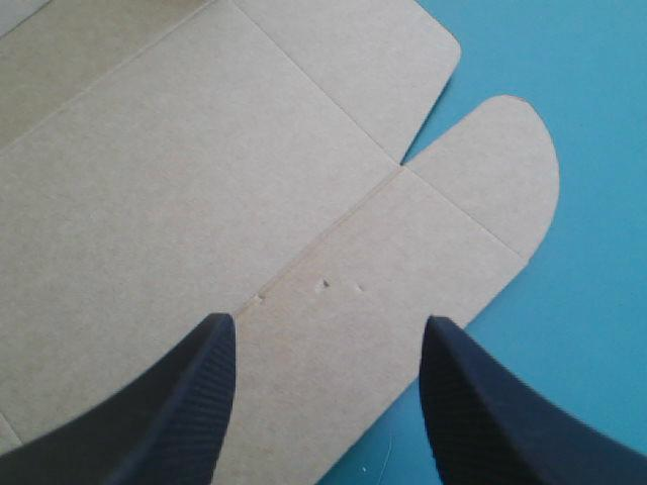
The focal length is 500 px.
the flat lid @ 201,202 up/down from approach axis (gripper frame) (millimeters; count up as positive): -28
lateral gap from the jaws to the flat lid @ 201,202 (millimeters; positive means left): +78
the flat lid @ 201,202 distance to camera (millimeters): 315
